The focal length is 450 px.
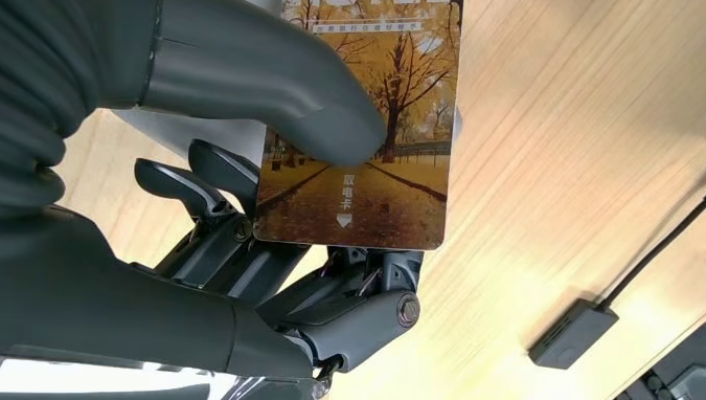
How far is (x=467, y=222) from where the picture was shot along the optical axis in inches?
10.68

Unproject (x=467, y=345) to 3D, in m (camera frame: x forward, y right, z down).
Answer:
(0.346, 0.090, 0.114)

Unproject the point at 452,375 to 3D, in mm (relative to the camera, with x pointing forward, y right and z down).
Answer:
(365, 83, 145)

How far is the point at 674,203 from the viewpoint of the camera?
12.65 inches

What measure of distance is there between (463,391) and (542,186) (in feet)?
0.691

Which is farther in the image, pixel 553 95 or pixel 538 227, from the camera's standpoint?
pixel 538 227

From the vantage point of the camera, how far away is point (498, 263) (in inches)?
11.87

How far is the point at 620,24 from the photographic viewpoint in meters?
0.221

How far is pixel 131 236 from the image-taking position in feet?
0.717

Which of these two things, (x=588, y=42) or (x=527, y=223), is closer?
(x=588, y=42)

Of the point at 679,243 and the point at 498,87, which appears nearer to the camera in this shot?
the point at 498,87

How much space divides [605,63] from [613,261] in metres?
0.177

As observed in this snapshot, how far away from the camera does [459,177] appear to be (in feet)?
0.819

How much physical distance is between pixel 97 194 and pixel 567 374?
0.435 metres

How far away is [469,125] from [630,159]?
0.418ft

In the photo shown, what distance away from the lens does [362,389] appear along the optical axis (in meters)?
0.337

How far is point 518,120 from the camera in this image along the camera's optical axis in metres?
0.239
